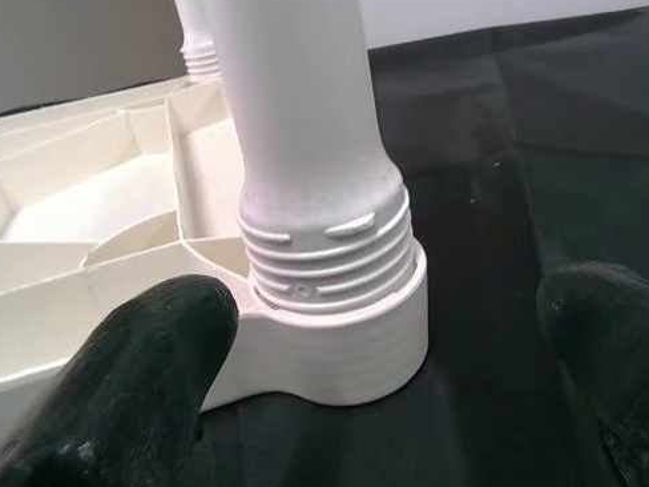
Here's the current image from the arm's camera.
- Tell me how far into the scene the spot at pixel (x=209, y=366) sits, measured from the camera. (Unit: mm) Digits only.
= 89
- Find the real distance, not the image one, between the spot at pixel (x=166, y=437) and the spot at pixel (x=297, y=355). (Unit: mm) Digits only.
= 92
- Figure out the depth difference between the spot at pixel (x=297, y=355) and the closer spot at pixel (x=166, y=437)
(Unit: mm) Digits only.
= 91
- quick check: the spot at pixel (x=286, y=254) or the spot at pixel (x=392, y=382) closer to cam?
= spot at pixel (x=286, y=254)
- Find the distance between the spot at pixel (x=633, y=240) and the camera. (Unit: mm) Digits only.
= 224
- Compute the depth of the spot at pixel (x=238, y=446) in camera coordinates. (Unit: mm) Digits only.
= 171
